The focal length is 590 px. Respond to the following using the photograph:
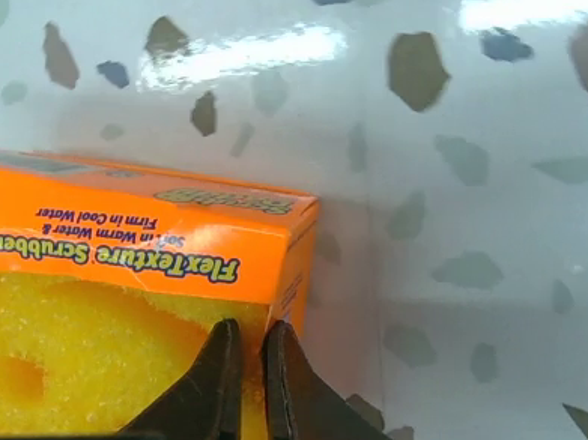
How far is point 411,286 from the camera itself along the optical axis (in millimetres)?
161

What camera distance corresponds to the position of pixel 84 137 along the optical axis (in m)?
0.189

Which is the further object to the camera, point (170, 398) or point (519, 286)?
point (519, 286)

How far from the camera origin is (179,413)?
0.084 metres

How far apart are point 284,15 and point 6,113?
0.104 m

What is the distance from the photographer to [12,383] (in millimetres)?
145

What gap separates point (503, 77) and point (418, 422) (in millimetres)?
95

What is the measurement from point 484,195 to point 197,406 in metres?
0.094

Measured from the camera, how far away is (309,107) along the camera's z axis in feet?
0.529

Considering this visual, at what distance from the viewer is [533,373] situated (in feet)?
0.504

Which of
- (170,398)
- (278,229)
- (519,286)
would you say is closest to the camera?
(170,398)

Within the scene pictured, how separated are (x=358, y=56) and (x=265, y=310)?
7.0 centimetres

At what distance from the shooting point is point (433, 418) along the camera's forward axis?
0.544ft

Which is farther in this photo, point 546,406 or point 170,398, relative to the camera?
point 546,406

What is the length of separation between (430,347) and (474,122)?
6.1 centimetres

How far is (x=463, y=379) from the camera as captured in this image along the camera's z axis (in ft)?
0.526

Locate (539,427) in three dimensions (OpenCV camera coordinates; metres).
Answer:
(0.065, 0.055, 0.156)

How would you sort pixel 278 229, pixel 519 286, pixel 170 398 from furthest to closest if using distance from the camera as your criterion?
pixel 519 286
pixel 278 229
pixel 170 398

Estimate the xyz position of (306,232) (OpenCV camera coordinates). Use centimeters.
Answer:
(0.3, 0.3, 14.8)

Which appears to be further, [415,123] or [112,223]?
[415,123]

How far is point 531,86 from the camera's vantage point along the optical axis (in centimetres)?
14.2

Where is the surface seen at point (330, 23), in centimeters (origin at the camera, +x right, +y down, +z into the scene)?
(0.9, -5.0, 15.5)
